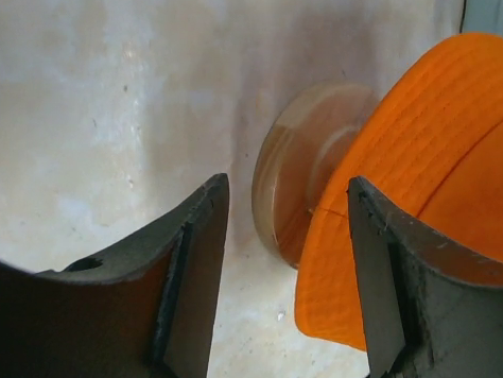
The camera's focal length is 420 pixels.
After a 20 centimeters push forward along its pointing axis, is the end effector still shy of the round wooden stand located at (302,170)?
nope
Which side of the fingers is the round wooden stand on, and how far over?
right: 1.0 centimeters
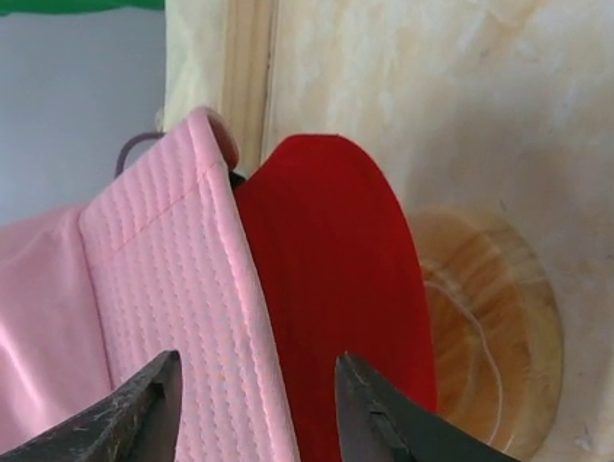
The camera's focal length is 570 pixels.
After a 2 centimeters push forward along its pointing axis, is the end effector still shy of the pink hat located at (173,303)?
yep
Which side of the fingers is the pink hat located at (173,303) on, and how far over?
left: 2.9 centimeters
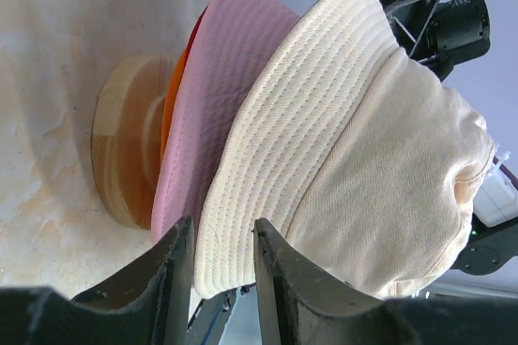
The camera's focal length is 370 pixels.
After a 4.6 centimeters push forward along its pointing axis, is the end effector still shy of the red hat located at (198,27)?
yep
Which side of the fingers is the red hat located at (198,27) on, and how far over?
left: 1.5 centimeters
